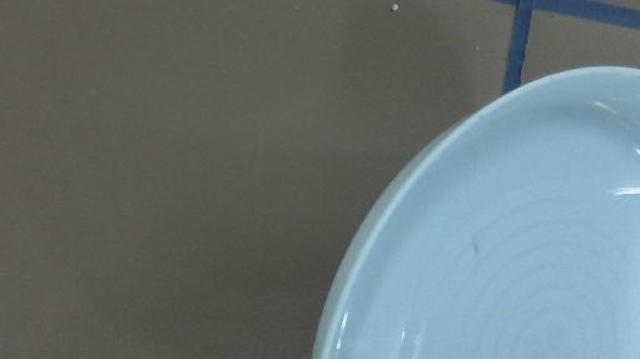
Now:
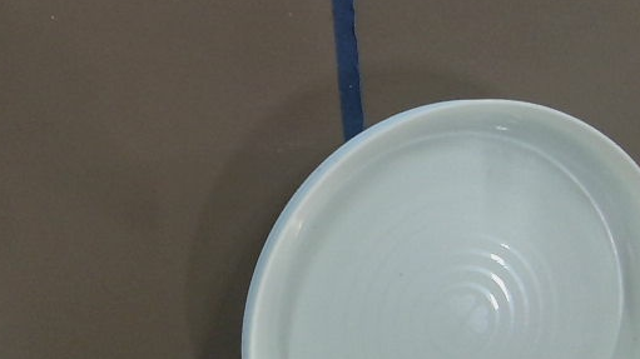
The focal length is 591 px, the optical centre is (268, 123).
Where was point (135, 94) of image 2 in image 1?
[347, 88]
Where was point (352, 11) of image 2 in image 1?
[523, 57]
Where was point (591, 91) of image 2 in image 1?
out of view
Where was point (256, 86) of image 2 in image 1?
[439, 103]
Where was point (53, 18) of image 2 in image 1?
[297, 7]
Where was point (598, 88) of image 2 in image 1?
out of view
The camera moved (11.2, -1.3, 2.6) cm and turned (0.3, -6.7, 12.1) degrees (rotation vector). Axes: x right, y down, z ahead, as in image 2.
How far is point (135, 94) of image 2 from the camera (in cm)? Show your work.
Same point in image 1: (347, 88)
Lens distortion: small
Corrected for the turn = (347, 88) rotated by (-0.3, 6.7, -12.1) degrees = (409, 67)
Parallax in x = 409 - 135 = 274 px
Pixels from centre = 409 - 268 = 141 px
Depth = (focal length × move right - pixels from centre × move ahead) / parallax = (591 × 11.2 - 141 × 2.6) / 274 = (6619.2 - 366.6) / 274 = 6252.6 / 274 = 22.8 cm
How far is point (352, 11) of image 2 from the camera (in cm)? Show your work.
Same point in image 1: (523, 57)
Lens distortion: small
Corrected for the turn = (523, 57) rotated by (-0.3, 6.7, -12.1) degrees = (588, -6)
Parallax in x = 588 - 352 = 236 px
Pixels from centre = 588 - 268 = 320 px
Depth = (focal length × move right - pixels from centre × move ahead) / parallax = (591 × 11.2 - 320 × 2.6) / 236 = (6619.2 - 832) / 236 = 5787.2 / 236 = 24.5 cm
